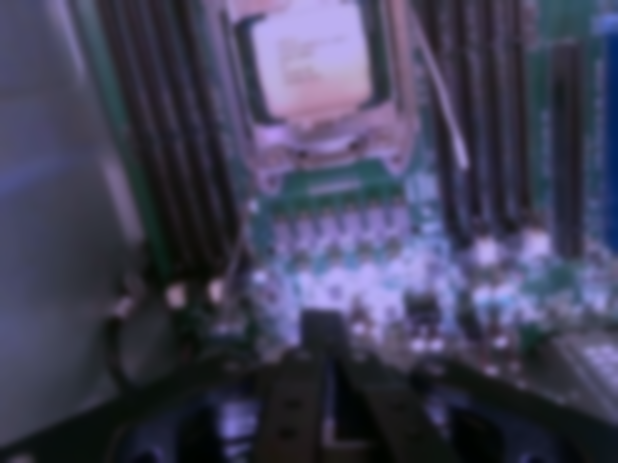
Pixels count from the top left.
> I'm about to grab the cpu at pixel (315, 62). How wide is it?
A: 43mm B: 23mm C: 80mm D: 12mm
A
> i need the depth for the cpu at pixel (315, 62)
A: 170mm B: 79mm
A
